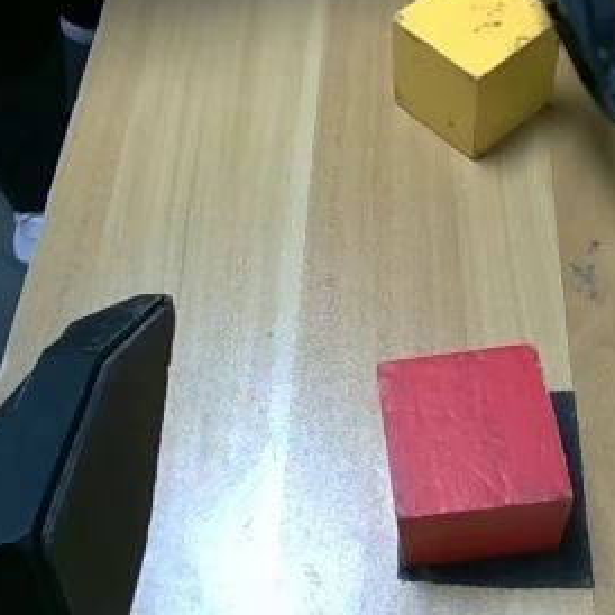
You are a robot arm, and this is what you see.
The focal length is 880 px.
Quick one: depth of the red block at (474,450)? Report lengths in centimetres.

approx. 19.5 cm

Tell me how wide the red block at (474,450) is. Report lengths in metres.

approx. 0.038 m

